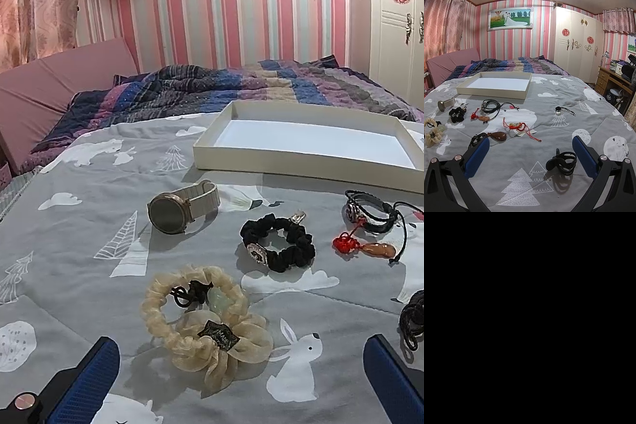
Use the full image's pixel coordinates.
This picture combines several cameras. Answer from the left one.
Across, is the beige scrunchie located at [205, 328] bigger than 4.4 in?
Nope
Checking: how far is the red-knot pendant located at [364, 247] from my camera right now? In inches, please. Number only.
10
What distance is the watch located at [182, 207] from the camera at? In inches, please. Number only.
11
